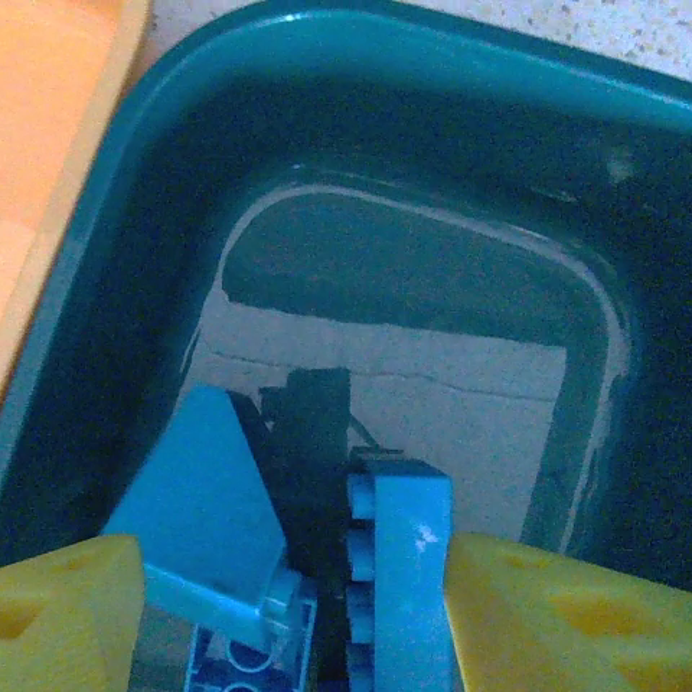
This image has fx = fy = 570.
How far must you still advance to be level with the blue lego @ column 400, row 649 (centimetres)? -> approximately 2.4 centimetres
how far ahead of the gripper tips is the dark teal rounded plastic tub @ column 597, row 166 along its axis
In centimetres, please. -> approximately 7.5 centimetres
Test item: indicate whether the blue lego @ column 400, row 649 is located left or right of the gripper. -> right
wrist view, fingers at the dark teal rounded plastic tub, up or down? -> up
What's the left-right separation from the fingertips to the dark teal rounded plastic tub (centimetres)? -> right by 7.5 centimetres
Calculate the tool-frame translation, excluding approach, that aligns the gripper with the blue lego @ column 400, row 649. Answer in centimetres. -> right by 2.7 centimetres, down by 5.5 centimetres
